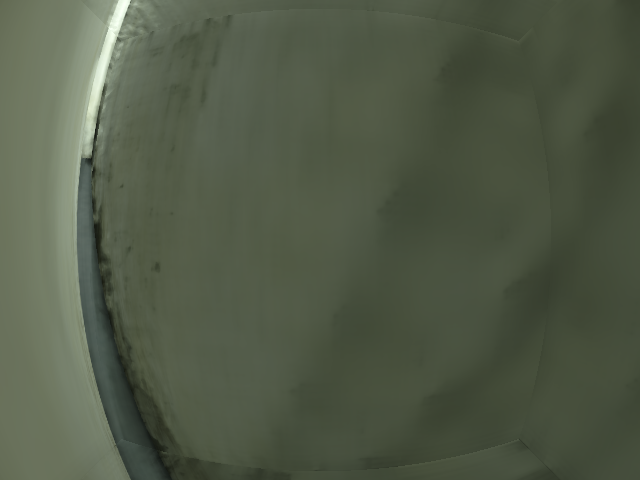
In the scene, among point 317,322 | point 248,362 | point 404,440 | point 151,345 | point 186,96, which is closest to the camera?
point 404,440

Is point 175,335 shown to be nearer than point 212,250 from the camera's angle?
No

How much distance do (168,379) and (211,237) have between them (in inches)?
9.13

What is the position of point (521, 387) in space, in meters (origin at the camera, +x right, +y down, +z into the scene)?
(0.056, 0.041, 0.062)

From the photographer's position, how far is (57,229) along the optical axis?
0.149 m

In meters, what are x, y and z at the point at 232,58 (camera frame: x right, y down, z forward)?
(-0.057, -0.118, 0.160)

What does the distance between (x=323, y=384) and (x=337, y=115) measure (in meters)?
0.109

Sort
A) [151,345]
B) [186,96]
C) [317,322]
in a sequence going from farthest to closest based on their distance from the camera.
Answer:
[151,345], [186,96], [317,322]

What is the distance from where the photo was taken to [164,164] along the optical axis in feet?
0.822

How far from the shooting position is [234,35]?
160 millimetres

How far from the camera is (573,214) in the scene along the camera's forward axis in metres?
0.053

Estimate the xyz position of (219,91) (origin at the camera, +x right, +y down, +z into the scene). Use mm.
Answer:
(-67, -99, 171)

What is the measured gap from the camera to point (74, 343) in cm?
18.8

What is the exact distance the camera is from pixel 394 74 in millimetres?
86

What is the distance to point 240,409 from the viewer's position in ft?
0.552

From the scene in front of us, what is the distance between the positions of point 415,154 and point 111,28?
2781mm

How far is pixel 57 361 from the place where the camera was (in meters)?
0.079

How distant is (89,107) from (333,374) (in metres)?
2.784

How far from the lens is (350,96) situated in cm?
9.9

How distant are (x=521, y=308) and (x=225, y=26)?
241 millimetres

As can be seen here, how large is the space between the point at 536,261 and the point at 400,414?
0.224 ft

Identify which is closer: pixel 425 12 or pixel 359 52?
pixel 425 12

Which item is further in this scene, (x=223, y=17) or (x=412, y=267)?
(x=223, y=17)
